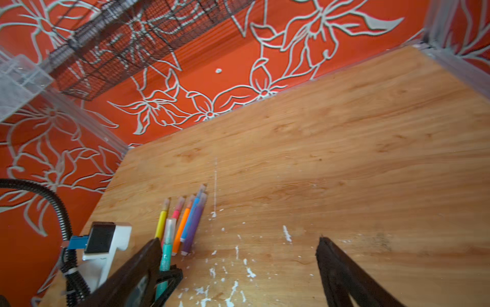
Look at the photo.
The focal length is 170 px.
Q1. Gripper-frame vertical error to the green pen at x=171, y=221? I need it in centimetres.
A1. The up/down offset of the green pen at x=171, y=221 from the tool axis, in the tool frame, is 14.5 centimetres down.

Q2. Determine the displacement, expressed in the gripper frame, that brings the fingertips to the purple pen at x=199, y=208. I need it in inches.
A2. The gripper should go 3.7 inches to the left, 9.0 inches down and 10.2 inches forward.

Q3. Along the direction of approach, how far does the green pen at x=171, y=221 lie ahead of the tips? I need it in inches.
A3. Approx. 5.8 inches.

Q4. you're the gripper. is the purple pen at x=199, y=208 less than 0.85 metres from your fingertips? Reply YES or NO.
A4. YES

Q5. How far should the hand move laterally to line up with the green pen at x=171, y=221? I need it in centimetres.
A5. 11.2 centimetres to the left or so.

